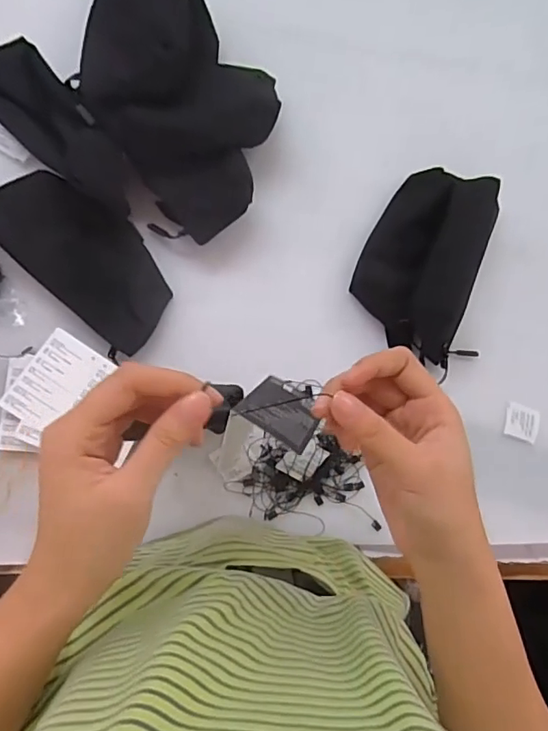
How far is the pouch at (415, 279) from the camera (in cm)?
58.3
